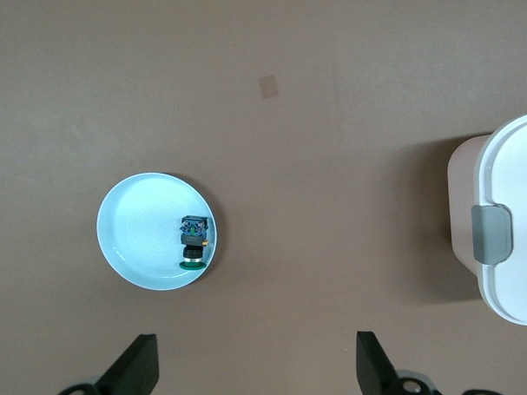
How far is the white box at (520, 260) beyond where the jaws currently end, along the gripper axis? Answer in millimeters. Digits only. 198
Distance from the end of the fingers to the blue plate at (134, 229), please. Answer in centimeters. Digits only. 43
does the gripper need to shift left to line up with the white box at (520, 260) No.
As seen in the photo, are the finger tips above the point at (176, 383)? Yes.
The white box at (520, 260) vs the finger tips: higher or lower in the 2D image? Higher.
